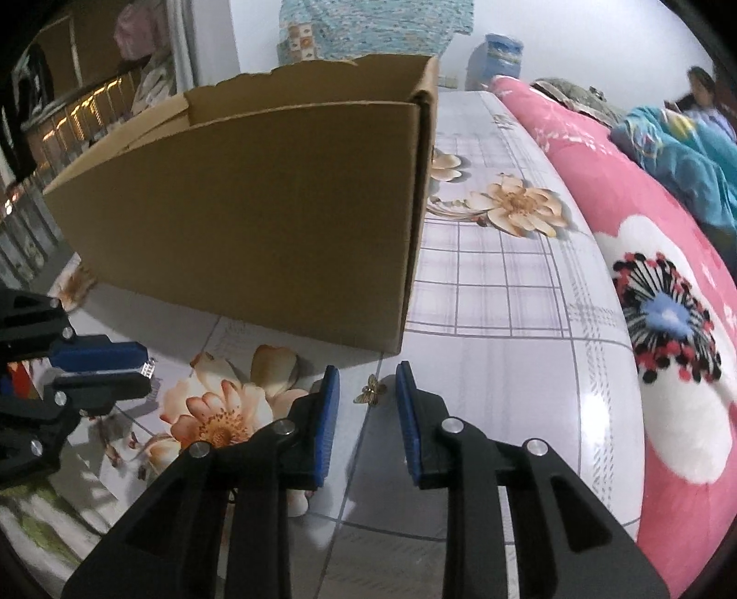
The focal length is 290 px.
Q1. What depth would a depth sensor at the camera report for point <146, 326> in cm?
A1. 15.0

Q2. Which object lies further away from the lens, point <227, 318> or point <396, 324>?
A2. point <227, 318>

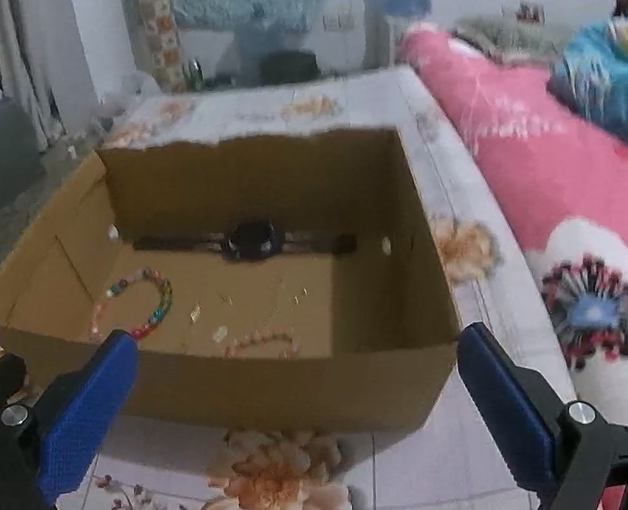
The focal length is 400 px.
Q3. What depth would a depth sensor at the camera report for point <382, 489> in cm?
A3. 21.8

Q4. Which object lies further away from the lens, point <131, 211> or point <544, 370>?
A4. point <131, 211>

